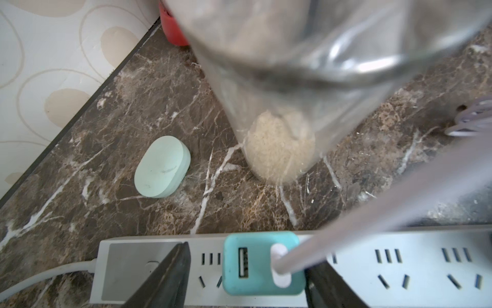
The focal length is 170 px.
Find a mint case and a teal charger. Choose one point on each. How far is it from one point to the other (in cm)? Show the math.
Mint case: pixel (162, 166), depth ≈ 16.6 cm
Teal charger: pixel (262, 262), depth ≈ 8.5 cm
Gap across the image ≈ 9.6 cm
Depth gap = 16.6 - 8.5 = 8.1 cm
Straight-line distance = √(gap across the image² + depth gap²) = √(9.6² + 8.1²) = 12.6 cm
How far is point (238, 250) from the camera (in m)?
0.088
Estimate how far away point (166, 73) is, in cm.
22.9
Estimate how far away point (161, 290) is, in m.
0.065
